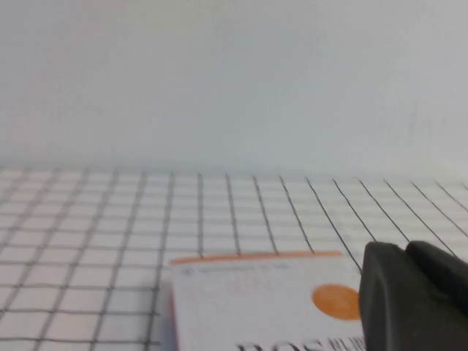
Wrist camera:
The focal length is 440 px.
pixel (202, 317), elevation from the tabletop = 4.4 cm
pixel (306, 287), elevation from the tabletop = 4.6 cm
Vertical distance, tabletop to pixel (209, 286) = 4.5 cm
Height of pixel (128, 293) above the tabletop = 0.0 cm
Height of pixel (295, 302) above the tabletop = 4.6 cm
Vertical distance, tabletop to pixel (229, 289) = 4.5 cm
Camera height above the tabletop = 30.1 cm
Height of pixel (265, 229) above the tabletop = 0.0 cm
